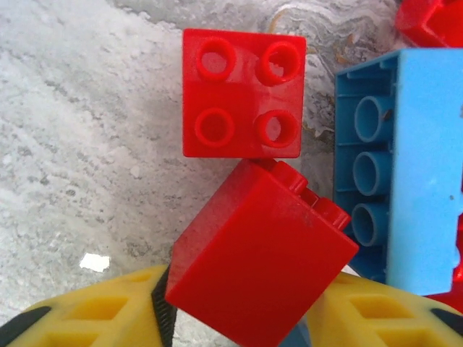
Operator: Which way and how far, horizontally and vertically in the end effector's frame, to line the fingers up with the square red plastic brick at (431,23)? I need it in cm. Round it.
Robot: 5 centimetres to the right, 8 centimetres up.
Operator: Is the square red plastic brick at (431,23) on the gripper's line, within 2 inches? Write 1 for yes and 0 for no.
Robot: 0
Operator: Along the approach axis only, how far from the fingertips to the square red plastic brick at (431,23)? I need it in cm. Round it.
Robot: 2 centimetres.
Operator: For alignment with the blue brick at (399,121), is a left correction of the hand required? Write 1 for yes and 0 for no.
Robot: 0
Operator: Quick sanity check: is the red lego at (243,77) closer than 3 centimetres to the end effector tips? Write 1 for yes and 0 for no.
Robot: 0
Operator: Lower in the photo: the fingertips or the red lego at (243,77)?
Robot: The fingertips.
